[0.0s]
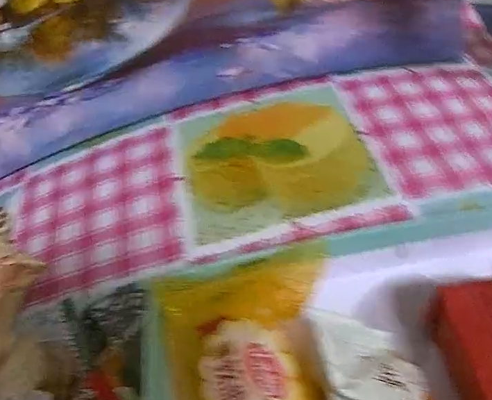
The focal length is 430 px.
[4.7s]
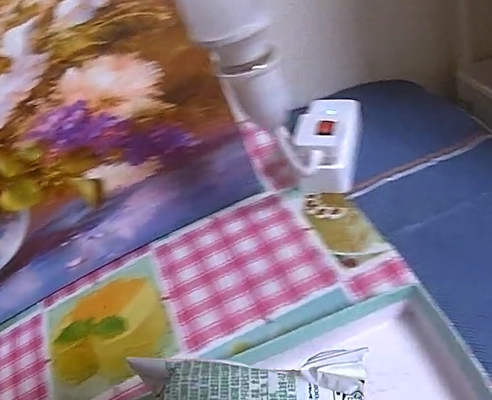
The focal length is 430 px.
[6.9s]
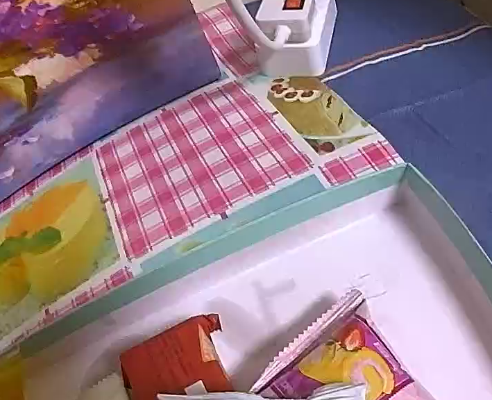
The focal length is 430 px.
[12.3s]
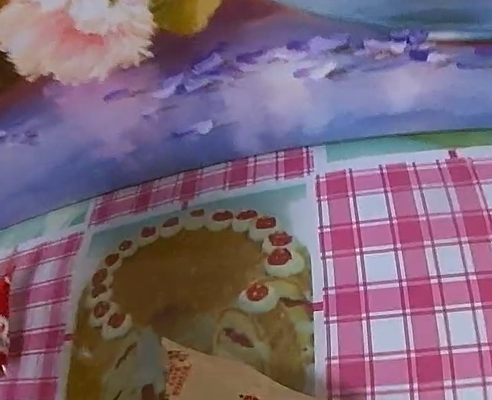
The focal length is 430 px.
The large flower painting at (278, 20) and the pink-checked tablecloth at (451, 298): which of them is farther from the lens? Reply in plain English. That's the large flower painting.
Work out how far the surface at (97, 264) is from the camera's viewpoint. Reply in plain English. It's roughly 199 mm from the lens.
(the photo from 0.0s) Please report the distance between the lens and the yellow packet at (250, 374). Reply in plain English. Close to 130 mm.
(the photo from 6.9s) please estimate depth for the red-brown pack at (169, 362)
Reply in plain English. 169 mm or so.
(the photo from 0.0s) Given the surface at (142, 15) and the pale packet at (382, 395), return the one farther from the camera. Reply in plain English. That would be the surface at (142, 15).
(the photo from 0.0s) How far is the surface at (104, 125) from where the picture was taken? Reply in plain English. It's 313 mm away.
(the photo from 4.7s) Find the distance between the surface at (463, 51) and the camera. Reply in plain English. Approximately 468 mm.
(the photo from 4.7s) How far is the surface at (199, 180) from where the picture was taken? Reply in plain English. 376 mm.
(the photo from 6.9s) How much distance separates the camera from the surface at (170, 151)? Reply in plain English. Roughly 294 mm.
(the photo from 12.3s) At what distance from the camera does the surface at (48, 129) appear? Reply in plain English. About 203 mm from the camera.
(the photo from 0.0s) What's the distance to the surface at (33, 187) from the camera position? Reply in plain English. It's 302 mm away.
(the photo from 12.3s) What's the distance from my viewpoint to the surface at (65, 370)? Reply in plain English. About 172 mm from the camera.
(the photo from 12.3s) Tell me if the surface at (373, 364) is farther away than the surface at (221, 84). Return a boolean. false
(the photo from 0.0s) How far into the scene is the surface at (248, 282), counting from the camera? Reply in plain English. The depth is 155 mm.
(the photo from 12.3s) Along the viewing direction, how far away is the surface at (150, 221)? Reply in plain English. Roughly 203 mm from the viewpoint.
